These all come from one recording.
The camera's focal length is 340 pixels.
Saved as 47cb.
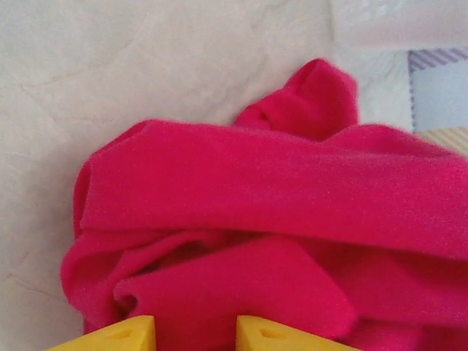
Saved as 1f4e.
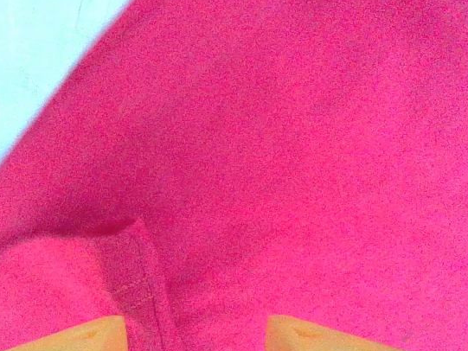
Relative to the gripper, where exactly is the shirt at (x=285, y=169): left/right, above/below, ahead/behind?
The shirt at (x=285, y=169) is 1.2 inches to the right, 1.2 inches up and 1.7 inches forward.
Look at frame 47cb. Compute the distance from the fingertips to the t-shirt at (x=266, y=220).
Around 1.4 inches to the t-shirt at (x=266, y=220).
